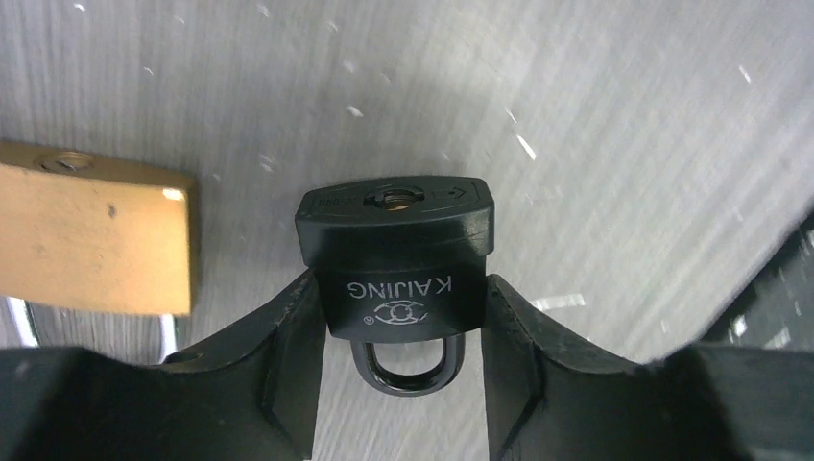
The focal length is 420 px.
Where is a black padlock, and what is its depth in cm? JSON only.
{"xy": [396, 232], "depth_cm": 11.5}
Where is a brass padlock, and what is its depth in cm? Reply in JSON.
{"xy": [100, 239], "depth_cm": 12.6}
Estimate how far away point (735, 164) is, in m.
0.145
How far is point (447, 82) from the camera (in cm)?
12.6
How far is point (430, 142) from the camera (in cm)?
13.5
